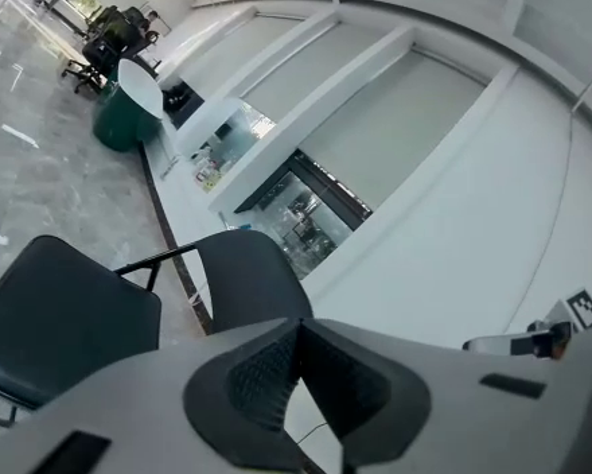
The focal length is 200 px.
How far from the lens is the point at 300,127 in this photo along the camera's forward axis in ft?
4.13

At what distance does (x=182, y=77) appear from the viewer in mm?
2328

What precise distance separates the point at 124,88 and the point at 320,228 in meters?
2.20

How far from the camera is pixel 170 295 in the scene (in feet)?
3.57

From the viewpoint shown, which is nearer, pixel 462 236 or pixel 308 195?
pixel 462 236

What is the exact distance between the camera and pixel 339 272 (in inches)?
36.50

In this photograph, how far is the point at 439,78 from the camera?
1061 mm

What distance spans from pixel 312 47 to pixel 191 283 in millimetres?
2310

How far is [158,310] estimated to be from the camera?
531 mm

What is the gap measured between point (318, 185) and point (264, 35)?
2.39 meters

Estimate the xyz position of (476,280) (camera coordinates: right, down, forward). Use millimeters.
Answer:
(779, 208, 707)

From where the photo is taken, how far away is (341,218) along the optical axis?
1.28m

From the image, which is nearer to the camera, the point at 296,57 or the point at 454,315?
the point at 454,315

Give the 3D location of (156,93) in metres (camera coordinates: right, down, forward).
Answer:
(-1.739, -1.726, 1.858)

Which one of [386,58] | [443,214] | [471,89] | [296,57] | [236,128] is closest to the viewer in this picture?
[443,214]

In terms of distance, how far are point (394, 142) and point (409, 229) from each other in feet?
2.04

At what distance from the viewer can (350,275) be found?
0.93 metres

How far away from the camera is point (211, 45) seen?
7.365 ft

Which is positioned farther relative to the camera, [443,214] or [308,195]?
[308,195]

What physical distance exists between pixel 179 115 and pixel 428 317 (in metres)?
3.24

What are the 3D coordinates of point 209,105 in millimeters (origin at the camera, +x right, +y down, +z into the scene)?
(-840, -1239, 1623)

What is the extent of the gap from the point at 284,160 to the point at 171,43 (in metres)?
4.12

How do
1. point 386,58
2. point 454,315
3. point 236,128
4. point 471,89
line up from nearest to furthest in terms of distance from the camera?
point 454,315
point 471,89
point 386,58
point 236,128
